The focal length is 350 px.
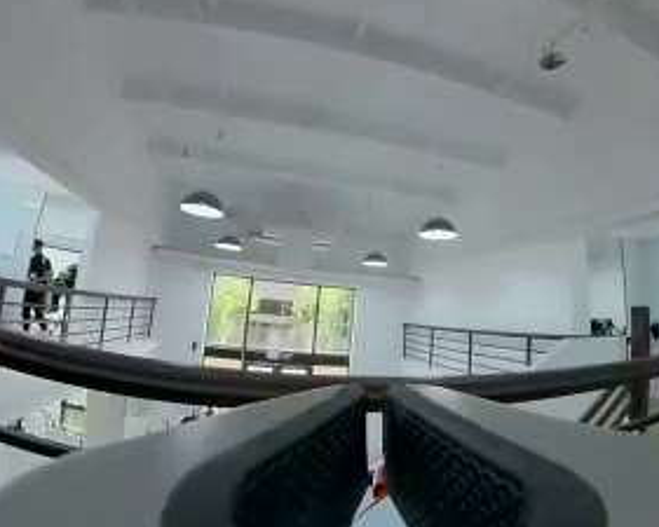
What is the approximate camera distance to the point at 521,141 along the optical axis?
151.74 inches

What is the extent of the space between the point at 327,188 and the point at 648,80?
4417mm

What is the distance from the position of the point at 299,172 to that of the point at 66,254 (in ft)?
11.402

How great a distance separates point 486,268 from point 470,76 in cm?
298.9

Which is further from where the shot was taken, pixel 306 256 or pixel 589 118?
pixel 306 256

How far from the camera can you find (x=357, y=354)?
6756mm

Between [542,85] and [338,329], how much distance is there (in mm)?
5476

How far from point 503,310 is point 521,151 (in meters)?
2.232

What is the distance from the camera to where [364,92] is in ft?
11.343

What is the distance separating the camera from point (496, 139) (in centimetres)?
392.1

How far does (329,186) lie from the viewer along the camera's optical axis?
526.2 centimetres

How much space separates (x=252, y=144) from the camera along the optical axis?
4.549m

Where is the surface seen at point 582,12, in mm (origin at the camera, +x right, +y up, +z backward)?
(1877, 1874, -1829)

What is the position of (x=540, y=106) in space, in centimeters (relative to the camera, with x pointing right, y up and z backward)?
(222.0, 164.3, -308.2)

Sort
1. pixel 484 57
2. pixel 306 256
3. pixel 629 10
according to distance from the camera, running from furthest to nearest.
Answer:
pixel 306 256
pixel 484 57
pixel 629 10

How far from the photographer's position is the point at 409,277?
22.329 feet

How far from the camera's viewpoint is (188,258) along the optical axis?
254.74 inches

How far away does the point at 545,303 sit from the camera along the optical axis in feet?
12.752

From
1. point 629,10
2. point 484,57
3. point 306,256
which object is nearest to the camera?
point 629,10

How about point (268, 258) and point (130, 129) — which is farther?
point (268, 258)

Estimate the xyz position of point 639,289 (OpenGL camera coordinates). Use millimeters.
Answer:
(4180, -496, -3780)

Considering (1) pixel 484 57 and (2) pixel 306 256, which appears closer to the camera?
(1) pixel 484 57

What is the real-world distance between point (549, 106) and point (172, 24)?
3.903 metres
